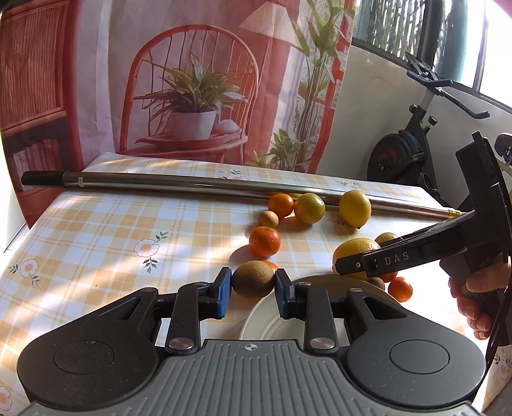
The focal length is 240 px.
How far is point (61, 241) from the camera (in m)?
0.242
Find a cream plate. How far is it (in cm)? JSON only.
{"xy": [264, 324], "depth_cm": 19.7}
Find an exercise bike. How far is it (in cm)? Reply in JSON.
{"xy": [400, 159], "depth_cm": 112.4}
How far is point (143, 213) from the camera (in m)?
0.319
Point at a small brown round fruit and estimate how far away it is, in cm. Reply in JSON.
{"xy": [253, 277], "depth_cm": 14.0}
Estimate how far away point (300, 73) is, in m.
0.749
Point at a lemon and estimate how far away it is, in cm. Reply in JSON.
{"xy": [354, 204], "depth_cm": 35.3}
